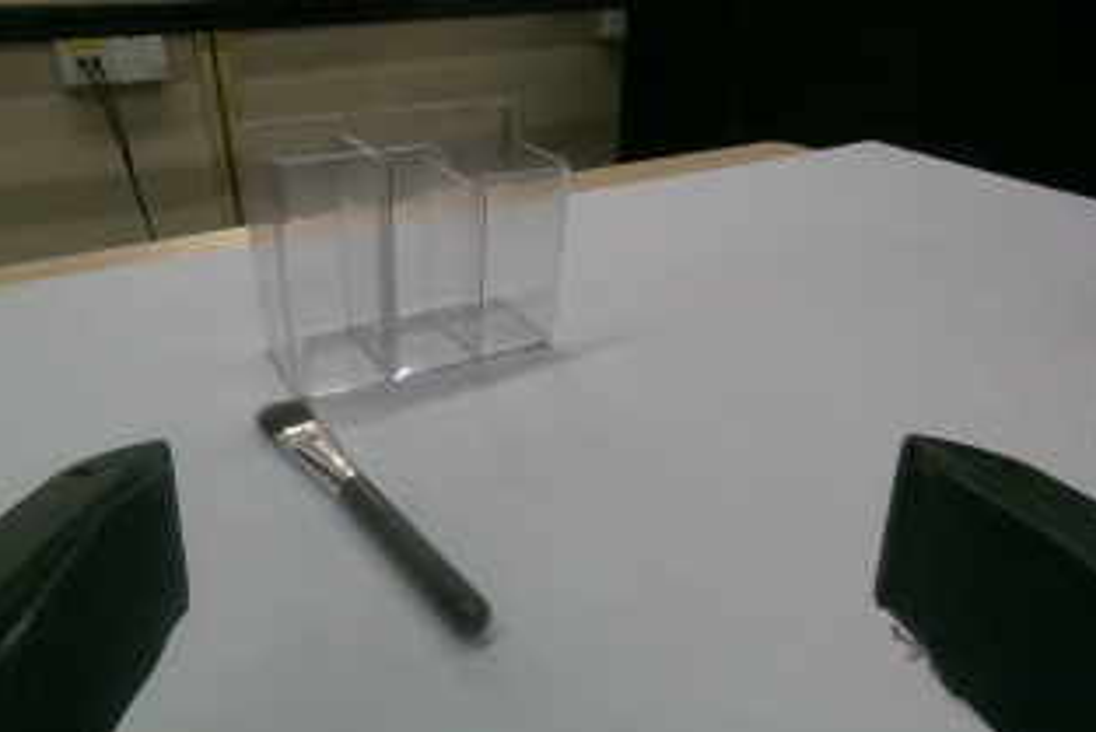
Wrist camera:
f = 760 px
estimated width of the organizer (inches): 5.1
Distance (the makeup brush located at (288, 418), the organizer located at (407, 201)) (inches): 3.8
